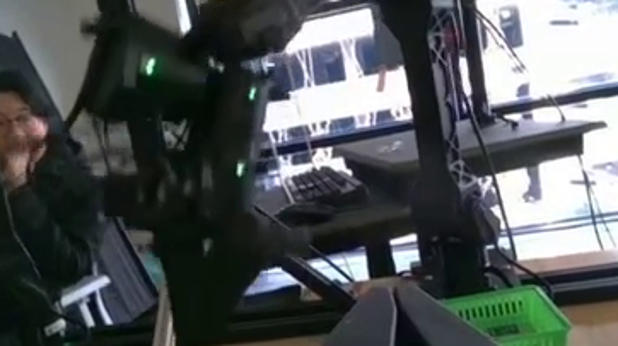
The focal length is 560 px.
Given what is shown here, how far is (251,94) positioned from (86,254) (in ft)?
4.071

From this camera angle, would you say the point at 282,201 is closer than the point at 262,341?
No

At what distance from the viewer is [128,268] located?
10.146 feet

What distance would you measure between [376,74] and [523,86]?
88.7 cm

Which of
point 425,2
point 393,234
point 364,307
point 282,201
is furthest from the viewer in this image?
point 282,201

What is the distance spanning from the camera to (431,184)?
2.051 feet

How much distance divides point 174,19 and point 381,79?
1.259 meters

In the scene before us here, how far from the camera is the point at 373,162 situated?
111.8 centimetres

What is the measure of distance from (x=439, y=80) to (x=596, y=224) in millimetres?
2920

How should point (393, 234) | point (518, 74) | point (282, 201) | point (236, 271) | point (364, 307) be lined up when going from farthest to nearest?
point (518, 74)
point (282, 201)
point (393, 234)
point (236, 271)
point (364, 307)

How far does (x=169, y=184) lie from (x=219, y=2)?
149 millimetres

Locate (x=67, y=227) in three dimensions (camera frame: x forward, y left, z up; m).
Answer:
(1.494, 0.634, -0.146)

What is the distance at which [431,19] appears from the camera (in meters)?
0.591

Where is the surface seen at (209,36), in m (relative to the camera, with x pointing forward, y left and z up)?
(0.420, 0.072, 0.100)

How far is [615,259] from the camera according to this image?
2.229 feet

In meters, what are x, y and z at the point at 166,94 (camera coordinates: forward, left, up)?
(0.393, 0.097, 0.054)

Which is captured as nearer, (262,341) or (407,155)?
(262,341)

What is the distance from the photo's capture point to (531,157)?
1039mm

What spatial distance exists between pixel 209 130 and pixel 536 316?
358 mm

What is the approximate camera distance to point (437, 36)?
0.599 metres

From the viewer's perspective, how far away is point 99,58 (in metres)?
0.381

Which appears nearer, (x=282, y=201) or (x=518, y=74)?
(x=282, y=201)

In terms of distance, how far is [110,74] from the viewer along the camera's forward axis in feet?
1.211
